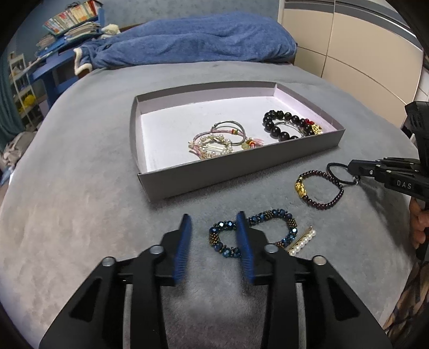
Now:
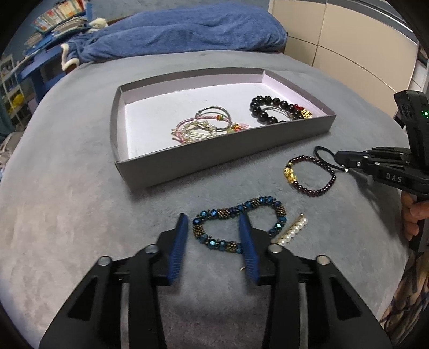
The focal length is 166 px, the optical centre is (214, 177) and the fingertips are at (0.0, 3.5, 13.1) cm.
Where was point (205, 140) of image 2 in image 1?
[224, 156]
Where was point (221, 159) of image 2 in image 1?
[236, 173]
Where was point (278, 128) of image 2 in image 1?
[290, 144]
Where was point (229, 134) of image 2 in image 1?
[245, 150]
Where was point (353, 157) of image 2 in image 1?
[366, 166]
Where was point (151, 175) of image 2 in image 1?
[171, 186]
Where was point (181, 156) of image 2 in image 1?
[200, 170]
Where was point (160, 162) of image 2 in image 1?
[180, 175]
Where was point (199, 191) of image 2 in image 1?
[215, 203]
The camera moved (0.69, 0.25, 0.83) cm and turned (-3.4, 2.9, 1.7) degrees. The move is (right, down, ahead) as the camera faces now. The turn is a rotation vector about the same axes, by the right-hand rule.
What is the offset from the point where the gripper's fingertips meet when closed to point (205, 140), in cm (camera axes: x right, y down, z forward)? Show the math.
Match in image 1: (224, 156)
Lens distortion: small
With the camera's turn undone = (224, 156) rotated by (3.4, -2.9, -1.7) degrees = (215, 146)
Disparity in x = 215 − 205 = 10 px
Pixels from centre = 215 − 214 = 1 px
Depth = (focal length × move right − pixels from centre × move ahead) ÷ disparity = (166 × 0.69 − 1 × 0.83) ÷ 10 = (114.54 − 0.83) ÷ 10 = 113.71 ÷ 10 = 11.4 cm
Right of the camera = (x − centre x) × depth ÷ focal length = (205 − 214) × 11.4 ÷ 166 = -0.6 cm
Down from the camera = (y − centre y) × depth ÷ focal length = (140 − 177) × 11.4 ÷ 166 = -2.5 cm
Offset = (right, down, depth) − fingertips = (-0.6, -2.5, 11.4) − (0.0, 3.5, 13.1) = (-0.6, -6.0, -1.7) cm
Would closing now pinch that exact spot? no
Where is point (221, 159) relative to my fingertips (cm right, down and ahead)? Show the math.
Match in image 1: (236, 173)
Lens distortion: small
With the camera's turn undone = (236, 173) rotated by (3.4, -2.9, -1.7) degrees = (227, 163)
Disparity in x = 227 − 221 = 6 px, too small to triangulate
Depth ≈ 14.4 cm
Right of the camera = (x − centre x) × depth ÷ focal length = (221 − 214) × 14.4 ÷ 166 = 0.6 cm
Down from the camera = (y − centre y) × depth ÷ focal length = (159 − 177) × 14.4 ÷ 166 = -1.6 cm
Offset = (right, down, depth) − fingertips = (0.6, -1.6, 14.4) − (0.0, 3.5, 13.1) = (0.6, -5.1, 1.3) cm
Would closing now pinch that exact spot? no
